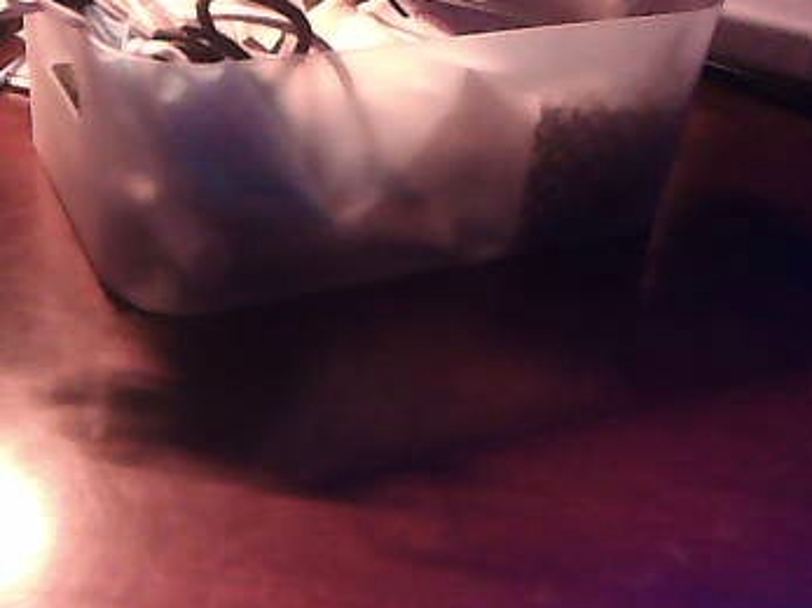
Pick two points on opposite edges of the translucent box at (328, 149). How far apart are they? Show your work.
True size ≈ 22.3 cm
Edges: (46, 166), (679, 130)
Size in the image = √((679 − 46)² + (166 − 130)²) = 634 px
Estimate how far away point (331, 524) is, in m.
0.269
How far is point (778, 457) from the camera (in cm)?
30.0
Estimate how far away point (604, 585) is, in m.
0.258
